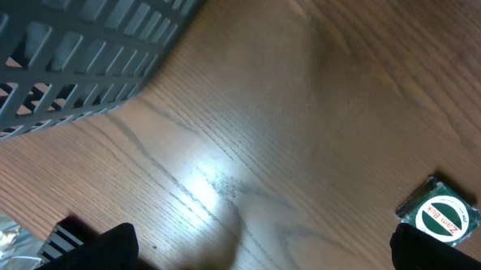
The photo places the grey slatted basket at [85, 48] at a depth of 16.6cm.
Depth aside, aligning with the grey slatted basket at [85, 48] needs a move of 11.2cm left and 5.5cm up.
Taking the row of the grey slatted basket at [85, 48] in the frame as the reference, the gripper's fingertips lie below it.
